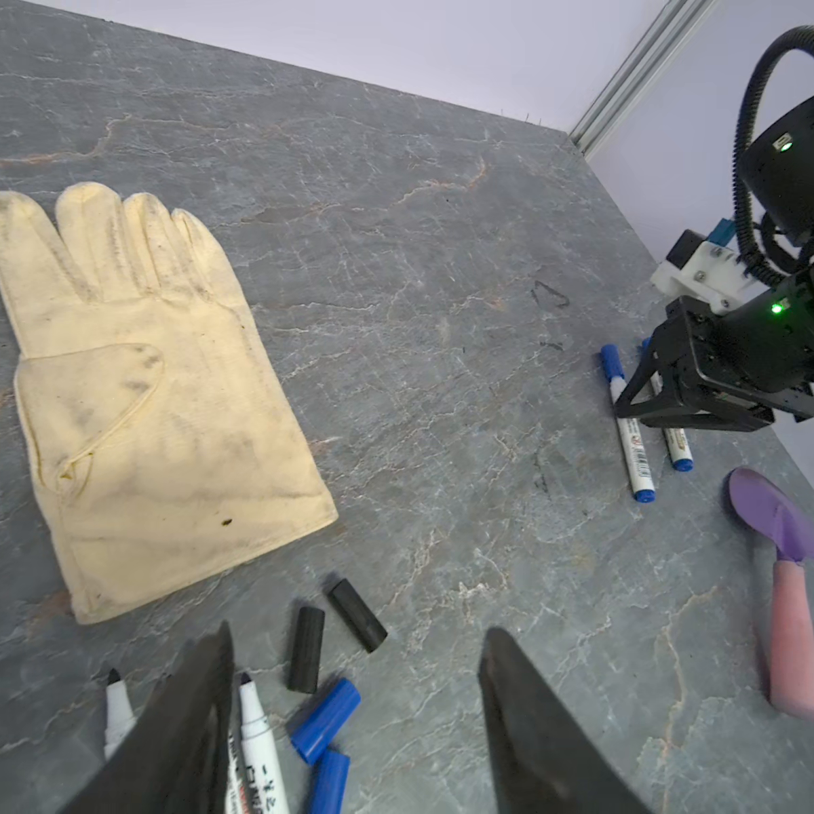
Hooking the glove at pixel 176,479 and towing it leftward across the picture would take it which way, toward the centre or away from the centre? away from the centre
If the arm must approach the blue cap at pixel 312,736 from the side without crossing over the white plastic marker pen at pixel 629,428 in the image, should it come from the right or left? left
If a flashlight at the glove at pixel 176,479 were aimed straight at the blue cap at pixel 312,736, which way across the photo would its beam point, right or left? right
